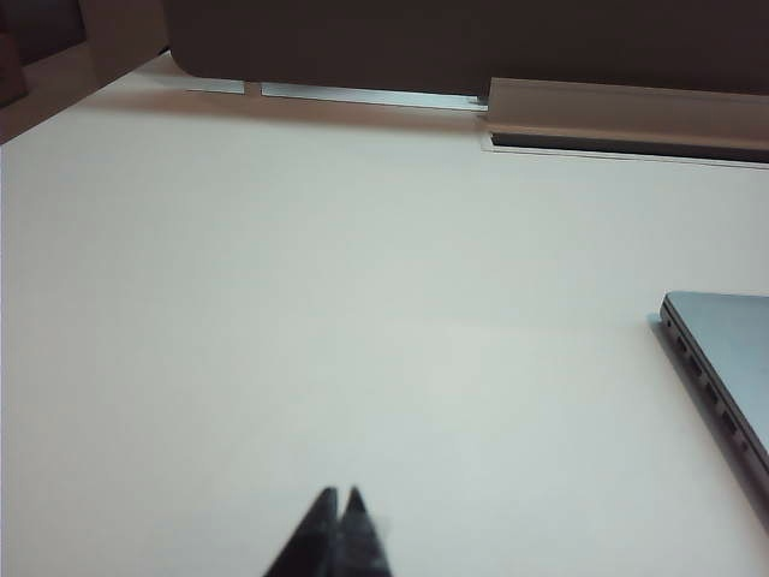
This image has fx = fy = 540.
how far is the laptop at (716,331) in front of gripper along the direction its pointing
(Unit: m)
About 0.212 m along the axis.
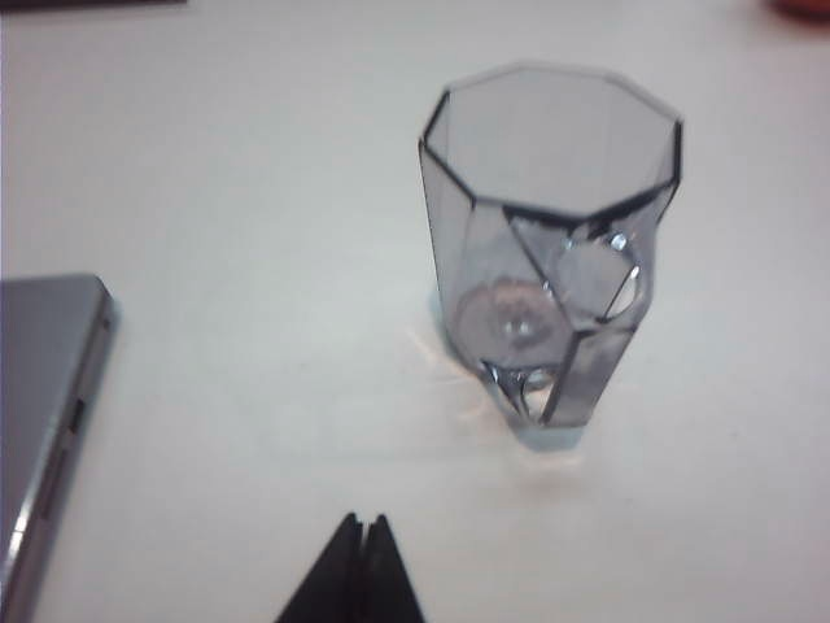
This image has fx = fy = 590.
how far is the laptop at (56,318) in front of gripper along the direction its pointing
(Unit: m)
About 0.139 m along the axis.
